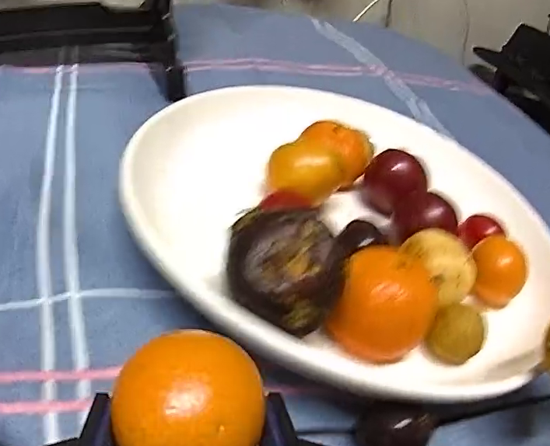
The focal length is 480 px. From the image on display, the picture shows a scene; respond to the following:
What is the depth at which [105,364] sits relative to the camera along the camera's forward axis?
0.552ft

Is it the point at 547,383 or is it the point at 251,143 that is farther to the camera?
the point at 251,143

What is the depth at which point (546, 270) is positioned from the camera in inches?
9.88

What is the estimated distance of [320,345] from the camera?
0.19 meters

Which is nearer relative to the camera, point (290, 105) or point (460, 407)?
point (460, 407)

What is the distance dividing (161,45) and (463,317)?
1.033ft

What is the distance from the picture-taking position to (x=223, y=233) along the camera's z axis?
23.7 centimetres

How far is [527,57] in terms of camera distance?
1.06 meters

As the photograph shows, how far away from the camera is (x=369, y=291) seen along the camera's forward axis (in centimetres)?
17.6

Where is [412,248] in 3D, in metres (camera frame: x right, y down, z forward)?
(0.064, 0.010, 0.214)

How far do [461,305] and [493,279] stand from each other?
0.04 meters

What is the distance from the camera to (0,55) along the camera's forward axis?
14.91 inches

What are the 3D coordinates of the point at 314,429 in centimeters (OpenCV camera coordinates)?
(1.7, 7.7, 17.0)

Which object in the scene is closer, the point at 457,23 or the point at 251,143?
the point at 251,143

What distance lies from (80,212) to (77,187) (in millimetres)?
24

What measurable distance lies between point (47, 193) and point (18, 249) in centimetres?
4.7

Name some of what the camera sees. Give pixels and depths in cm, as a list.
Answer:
- white plate [179,195]: 24.5 cm

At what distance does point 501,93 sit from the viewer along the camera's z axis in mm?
1195
